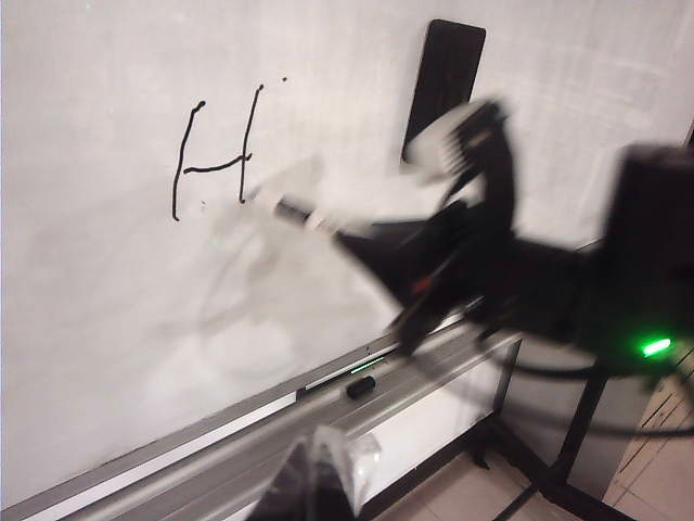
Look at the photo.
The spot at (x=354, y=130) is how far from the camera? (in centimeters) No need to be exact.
41 cm
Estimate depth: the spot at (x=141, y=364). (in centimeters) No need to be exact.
38 cm
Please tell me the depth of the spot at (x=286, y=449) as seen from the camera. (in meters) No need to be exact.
0.47 m
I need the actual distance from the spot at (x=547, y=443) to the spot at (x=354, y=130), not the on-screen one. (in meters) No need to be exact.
1.49 m
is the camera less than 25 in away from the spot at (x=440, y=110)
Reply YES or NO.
YES
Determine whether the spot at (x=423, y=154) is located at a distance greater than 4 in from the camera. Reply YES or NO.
YES
